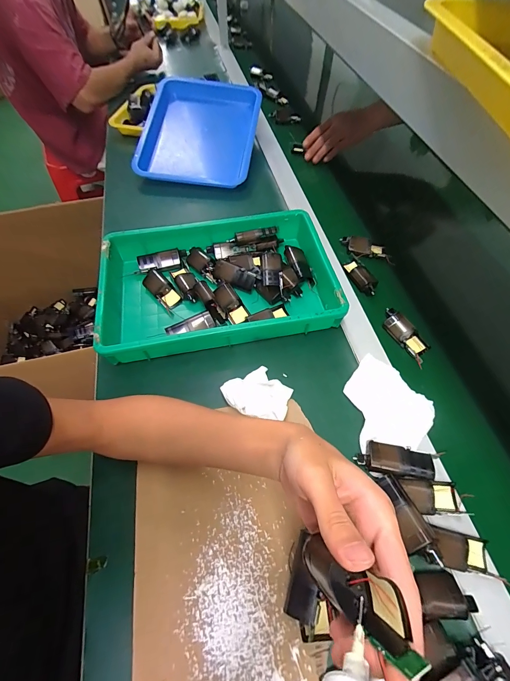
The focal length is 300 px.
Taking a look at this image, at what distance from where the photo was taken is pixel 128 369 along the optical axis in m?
0.48

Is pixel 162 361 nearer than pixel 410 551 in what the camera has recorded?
No

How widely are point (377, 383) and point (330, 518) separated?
30.4 centimetres

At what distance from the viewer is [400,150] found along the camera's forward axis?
3.867 ft

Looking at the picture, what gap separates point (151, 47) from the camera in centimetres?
106.1

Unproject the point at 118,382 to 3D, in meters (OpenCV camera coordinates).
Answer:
(-0.216, 0.067, 0.483)

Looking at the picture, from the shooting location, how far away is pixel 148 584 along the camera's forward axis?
0.33m

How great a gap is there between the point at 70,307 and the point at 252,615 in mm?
1051

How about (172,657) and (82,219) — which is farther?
(82,219)

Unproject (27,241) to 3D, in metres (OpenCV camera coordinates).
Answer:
(-0.653, -0.283, 0.877)

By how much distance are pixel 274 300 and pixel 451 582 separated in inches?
16.59

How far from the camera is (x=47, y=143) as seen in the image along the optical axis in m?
1.14

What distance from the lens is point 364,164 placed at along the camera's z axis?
1256 mm

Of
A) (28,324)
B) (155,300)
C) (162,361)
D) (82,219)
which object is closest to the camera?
(162,361)

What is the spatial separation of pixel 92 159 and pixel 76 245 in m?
0.50

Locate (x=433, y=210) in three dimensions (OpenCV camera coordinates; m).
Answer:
(0.591, -0.430, 1.010)

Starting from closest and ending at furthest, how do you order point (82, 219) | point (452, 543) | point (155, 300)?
point (452, 543), point (155, 300), point (82, 219)

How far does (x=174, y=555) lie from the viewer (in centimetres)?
34.4

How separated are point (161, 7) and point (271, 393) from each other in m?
1.98

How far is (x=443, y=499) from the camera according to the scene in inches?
14.42

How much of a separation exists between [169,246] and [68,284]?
2.150 ft

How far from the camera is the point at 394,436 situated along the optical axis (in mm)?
403

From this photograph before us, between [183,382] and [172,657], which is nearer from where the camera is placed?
[172,657]
